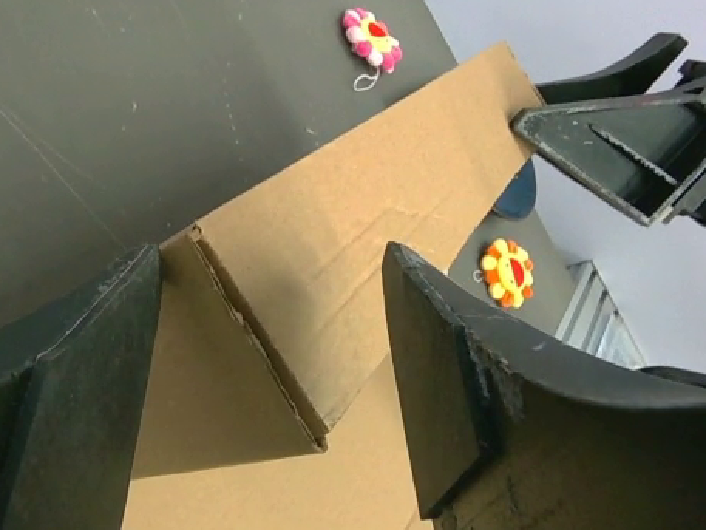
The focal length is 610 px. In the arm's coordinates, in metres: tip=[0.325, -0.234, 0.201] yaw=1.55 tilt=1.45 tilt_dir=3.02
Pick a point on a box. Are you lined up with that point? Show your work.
Box: at (274, 339)
Spot straight below the gripper: (259, 264)
Offset right in the image ≈ 0.003 m
Offset up in the image ≈ -0.018 m
Image right, in the arm's axes = (cos(yaw), sin(yaw)) = (cos(1.55), sin(1.55)) = (0.021, 1.000)
Image up, in the arm's axes = (-sin(yaw), cos(yaw)) = (-1.000, 0.021)
Move = offset right × image right + offset up × image up = 0.003 × (0.021, 1.000) + (-0.018) × (-1.000, 0.021) = (0.018, 0.003) m
Goal = tip + move = (0.325, -0.234) + (0.018, 0.003) = (0.343, -0.231) m
Length of the move = √(0.018² + 0.003²) = 0.018 m
Lined up (within 0.02 m)? 0.018 < 0.02, so yes
